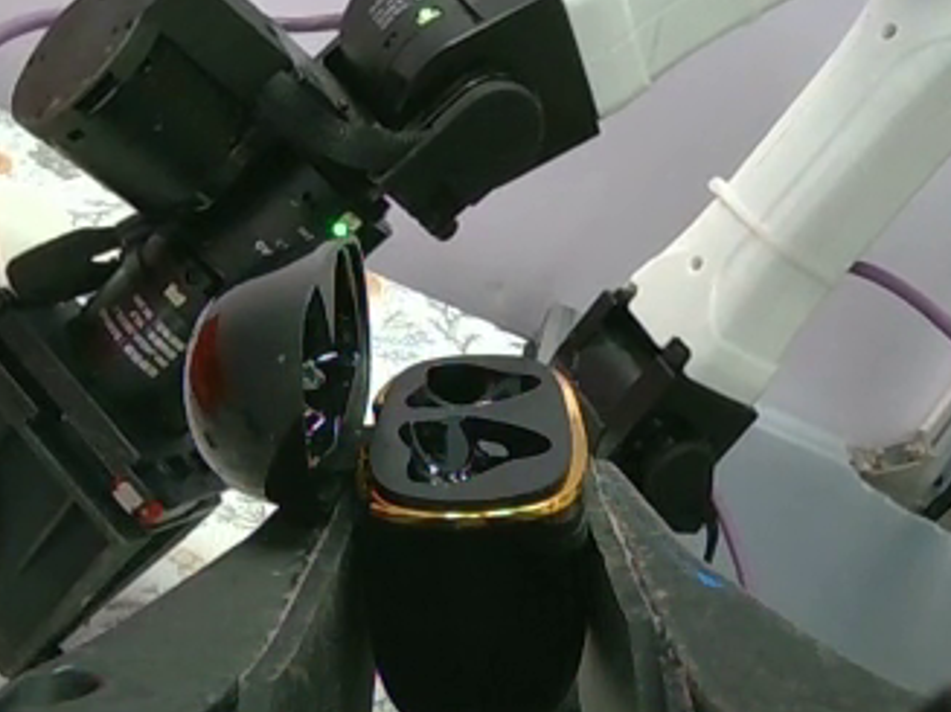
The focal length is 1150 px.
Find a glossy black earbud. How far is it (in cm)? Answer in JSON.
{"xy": [274, 376], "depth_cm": 10.4}
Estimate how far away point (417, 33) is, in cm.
35.4
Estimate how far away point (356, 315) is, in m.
0.128
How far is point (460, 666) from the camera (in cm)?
11.9
